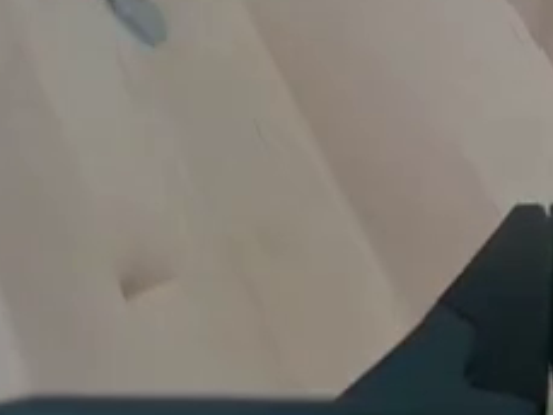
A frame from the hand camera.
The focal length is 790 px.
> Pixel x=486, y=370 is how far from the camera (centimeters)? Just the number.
6.2
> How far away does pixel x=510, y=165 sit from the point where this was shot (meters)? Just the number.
0.278
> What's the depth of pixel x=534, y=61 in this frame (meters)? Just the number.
0.282
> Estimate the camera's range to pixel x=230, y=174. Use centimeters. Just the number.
32.3
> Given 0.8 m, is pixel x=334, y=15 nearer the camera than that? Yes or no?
yes
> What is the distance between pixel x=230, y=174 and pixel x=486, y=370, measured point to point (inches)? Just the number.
10.4
